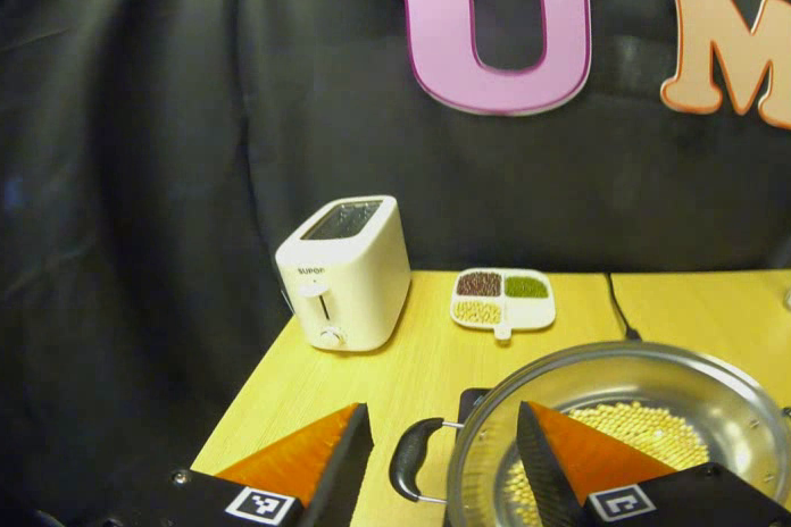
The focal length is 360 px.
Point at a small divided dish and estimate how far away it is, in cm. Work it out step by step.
Pixel: (504, 303)
Endpoints: (450, 304), (555, 304)
Size in the image = 555 - 450 = 105 px
Physical size ≈ 16.1 cm
Depth = focal length · physical size / size in the image = 360 · 16.1 / 105 = 55.2 cm
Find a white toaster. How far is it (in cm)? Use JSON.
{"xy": [342, 260], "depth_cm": 39.3}
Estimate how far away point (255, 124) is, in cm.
55.2
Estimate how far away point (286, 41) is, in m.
0.478
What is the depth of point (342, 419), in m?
0.126
